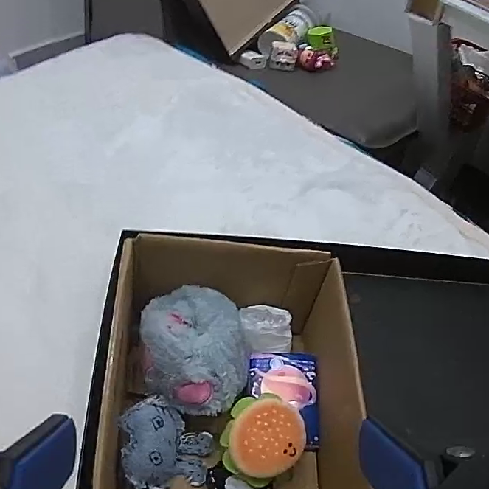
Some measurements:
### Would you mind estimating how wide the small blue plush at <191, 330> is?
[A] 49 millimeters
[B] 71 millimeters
B

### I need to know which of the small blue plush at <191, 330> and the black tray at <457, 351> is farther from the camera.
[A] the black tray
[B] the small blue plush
A

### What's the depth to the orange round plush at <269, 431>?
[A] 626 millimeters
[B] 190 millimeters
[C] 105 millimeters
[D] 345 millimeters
D

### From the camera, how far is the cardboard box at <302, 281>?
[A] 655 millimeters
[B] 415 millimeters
B

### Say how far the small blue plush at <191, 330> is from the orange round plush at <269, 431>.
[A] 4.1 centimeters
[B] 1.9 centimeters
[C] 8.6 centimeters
C

